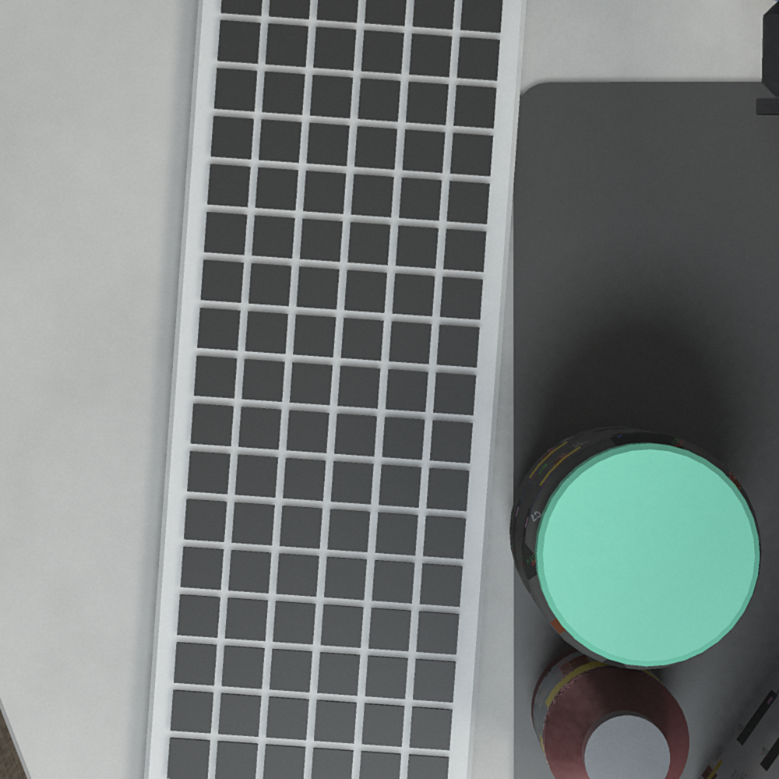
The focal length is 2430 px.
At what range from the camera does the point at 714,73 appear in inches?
38.47

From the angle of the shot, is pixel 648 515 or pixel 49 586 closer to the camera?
pixel 648 515

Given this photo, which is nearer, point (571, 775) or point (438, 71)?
point (571, 775)

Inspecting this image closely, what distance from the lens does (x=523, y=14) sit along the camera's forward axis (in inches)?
37.96

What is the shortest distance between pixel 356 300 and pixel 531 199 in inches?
3.25

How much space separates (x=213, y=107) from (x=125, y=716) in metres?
0.247

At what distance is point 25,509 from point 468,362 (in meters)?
0.188

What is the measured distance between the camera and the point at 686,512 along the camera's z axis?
0.843 metres

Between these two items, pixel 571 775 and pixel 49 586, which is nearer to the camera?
pixel 571 775

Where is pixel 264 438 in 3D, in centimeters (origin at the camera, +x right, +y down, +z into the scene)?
(-4.9, 2.0, 96.1)

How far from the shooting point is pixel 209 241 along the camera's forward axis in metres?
0.961

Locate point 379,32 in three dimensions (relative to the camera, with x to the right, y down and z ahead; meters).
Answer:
(-0.004, -0.141, 0.960)

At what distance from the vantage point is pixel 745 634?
976 mm

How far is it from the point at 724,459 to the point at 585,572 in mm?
153

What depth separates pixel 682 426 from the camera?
0.976 metres

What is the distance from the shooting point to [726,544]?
84.3cm

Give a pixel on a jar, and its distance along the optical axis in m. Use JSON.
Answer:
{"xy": [636, 546], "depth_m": 0.843}

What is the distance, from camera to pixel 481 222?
3.152 feet
